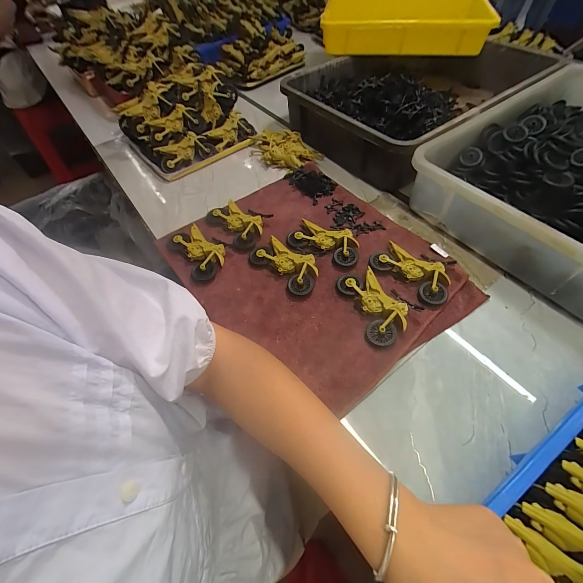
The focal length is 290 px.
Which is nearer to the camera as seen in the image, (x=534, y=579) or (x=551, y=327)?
(x=534, y=579)

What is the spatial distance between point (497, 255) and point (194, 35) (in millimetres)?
964

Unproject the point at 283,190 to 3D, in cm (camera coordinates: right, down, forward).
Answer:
(-1.5, -19.0, 54.6)

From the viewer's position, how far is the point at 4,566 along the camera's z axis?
130mm

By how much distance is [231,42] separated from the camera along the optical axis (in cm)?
79.0

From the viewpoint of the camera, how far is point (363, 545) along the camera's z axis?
176 mm

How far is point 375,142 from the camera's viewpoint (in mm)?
482

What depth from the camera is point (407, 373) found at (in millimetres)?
350

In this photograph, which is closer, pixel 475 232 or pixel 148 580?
pixel 148 580

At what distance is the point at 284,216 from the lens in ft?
1.67

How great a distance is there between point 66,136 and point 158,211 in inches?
52.11

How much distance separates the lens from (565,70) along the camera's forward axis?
0.56 m

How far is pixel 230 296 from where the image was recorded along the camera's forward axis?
0.42 m

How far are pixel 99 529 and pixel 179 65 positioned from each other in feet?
2.81

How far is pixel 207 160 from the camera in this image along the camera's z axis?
607mm

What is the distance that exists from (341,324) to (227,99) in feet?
1.71

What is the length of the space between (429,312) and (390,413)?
0.482 feet

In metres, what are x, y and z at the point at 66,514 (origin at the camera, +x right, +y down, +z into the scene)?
(-0.119, 0.118, 0.153)

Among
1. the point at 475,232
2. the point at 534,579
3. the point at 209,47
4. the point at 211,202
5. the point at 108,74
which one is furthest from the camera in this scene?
the point at 209,47

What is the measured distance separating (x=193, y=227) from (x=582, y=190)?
1.899 ft

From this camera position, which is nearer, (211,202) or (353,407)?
(353,407)

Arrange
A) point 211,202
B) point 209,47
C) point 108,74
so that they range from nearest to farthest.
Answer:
point 211,202, point 108,74, point 209,47

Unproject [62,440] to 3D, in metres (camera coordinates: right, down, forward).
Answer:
(-0.124, 0.081, 0.156)
